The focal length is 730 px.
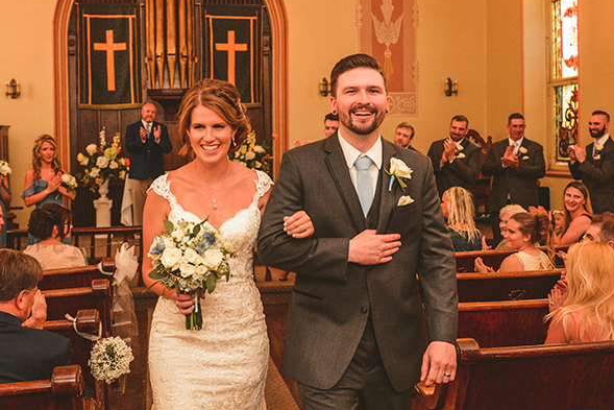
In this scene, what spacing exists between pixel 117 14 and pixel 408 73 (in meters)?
4.33

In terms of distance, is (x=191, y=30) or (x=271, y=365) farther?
(x=191, y=30)

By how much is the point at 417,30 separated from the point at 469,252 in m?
6.43

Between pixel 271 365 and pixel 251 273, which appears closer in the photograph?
pixel 251 273

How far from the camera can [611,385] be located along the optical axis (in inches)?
110

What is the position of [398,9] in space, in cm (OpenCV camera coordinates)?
(135, -289, 1069)

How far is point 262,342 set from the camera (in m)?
3.01

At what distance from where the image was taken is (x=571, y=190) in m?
5.65

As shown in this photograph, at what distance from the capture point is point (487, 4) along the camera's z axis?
10901mm

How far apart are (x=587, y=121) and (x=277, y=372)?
5353 millimetres

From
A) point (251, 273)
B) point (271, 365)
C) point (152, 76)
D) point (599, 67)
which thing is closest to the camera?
point (251, 273)

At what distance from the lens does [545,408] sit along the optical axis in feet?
9.33

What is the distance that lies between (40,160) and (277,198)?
5.31m

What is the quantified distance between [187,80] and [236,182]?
24.4ft

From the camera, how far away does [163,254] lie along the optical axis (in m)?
2.54

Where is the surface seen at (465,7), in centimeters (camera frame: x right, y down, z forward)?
(237, -296, 1089)

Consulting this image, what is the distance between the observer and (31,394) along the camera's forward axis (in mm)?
2337

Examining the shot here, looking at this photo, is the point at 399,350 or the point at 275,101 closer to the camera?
the point at 399,350

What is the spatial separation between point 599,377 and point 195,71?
27.6 feet

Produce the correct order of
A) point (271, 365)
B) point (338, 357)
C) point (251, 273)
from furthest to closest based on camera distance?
point (271, 365)
point (251, 273)
point (338, 357)

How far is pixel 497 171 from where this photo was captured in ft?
26.5

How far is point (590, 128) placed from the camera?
23.9 feet

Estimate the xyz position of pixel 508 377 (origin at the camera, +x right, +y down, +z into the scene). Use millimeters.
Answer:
(732, 624, 2777)
